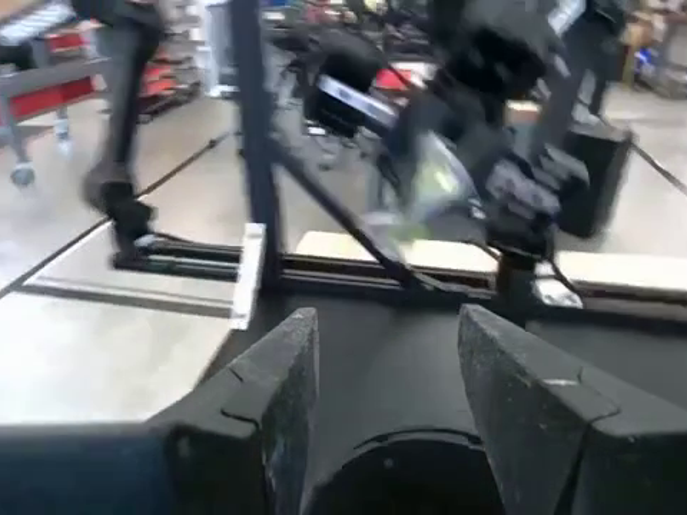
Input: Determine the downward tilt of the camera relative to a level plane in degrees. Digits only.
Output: 33
